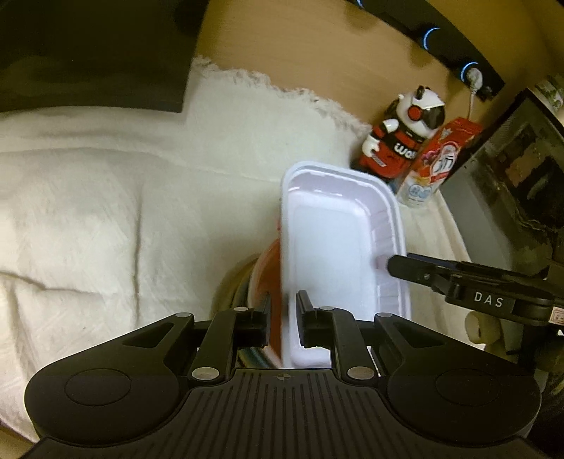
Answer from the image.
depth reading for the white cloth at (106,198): 26.9 cm
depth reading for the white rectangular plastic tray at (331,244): 22.1 cm
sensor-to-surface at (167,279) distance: 28.4 cm
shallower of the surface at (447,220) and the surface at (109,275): the surface at (109,275)
